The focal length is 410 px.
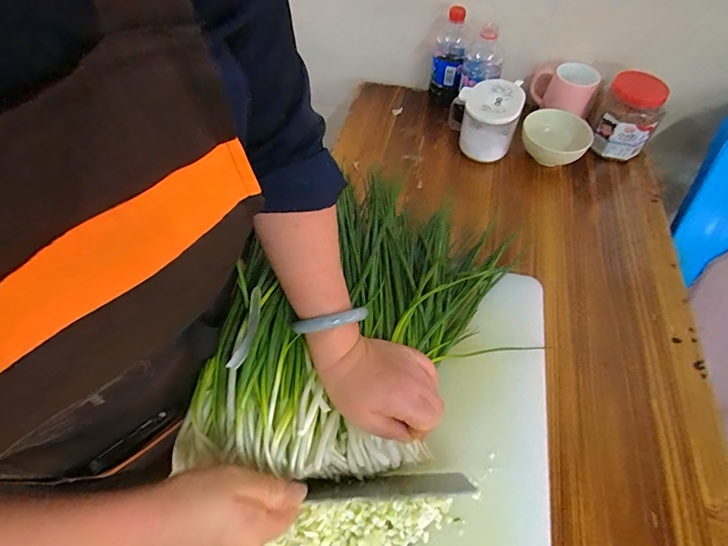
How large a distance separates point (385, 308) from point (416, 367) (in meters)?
0.086

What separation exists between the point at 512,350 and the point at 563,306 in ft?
0.451

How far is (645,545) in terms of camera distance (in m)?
0.388

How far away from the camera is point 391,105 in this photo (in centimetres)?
82.1

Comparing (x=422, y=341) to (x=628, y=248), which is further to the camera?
(x=628, y=248)

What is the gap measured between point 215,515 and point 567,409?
0.387 m

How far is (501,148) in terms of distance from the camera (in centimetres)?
68.5

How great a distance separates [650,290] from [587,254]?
0.100 meters

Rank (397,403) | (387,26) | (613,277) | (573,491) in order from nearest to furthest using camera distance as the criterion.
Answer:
(397,403), (573,491), (613,277), (387,26)

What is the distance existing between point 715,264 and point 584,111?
1.554ft

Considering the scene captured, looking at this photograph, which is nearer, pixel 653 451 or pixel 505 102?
pixel 653 451

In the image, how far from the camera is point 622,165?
708 millimetres

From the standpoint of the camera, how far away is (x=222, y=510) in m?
0.300

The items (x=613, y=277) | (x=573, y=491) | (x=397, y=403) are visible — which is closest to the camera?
(x=397, y=403)

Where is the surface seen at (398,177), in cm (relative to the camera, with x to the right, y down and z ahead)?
(6.3, -16.5, 70.4)

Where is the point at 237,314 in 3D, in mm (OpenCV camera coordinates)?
(-124, 41, 421)

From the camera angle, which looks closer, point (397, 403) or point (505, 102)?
point (397, 403)

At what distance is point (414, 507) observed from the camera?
1.267ft

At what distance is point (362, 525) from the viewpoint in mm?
382

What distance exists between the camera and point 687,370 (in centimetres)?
48.9

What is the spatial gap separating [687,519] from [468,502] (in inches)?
9.39

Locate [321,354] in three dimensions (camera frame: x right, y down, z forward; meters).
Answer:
(-0.037, 0.075, 0.382)

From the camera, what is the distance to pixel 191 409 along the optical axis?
0.395 meters
